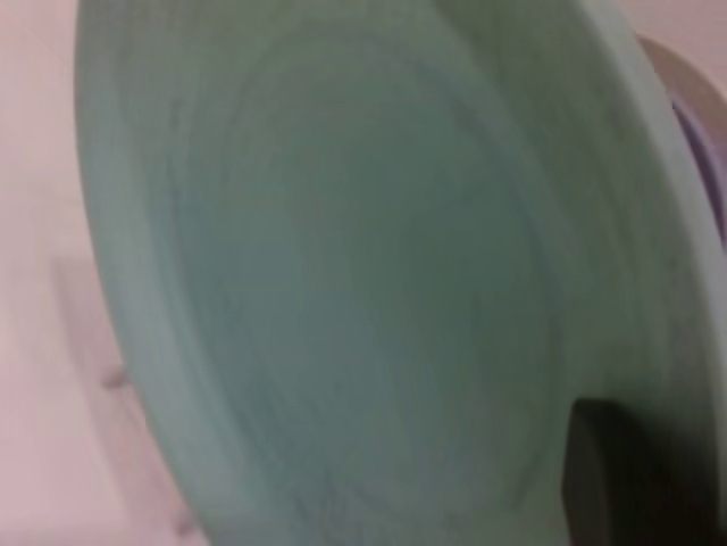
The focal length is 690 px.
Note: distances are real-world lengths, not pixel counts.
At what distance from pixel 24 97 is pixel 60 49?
1.54 inches

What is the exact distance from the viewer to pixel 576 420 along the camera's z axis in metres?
0.121

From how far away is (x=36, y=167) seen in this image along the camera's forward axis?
37.2 centimetres

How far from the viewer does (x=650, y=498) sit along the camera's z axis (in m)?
0.092

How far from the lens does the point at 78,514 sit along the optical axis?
0.333m

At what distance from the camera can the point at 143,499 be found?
349mm

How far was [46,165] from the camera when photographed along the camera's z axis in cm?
37.5

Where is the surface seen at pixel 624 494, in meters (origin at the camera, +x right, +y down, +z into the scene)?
(0.036, 0.029, 0.093)

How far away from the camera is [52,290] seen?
35.7cm

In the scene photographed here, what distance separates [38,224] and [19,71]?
9.0 centimetres

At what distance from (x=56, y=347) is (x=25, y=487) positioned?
68 millimetres

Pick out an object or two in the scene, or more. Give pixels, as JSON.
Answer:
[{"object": "green plate", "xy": [342, 284]}]

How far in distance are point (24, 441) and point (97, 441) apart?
33mm

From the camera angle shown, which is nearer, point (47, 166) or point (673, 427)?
point (673, 427)

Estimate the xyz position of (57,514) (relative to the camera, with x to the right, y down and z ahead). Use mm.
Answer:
(-141, 111, 329)

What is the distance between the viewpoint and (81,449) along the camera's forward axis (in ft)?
1.122

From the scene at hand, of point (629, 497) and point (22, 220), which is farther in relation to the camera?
point (22, 220)
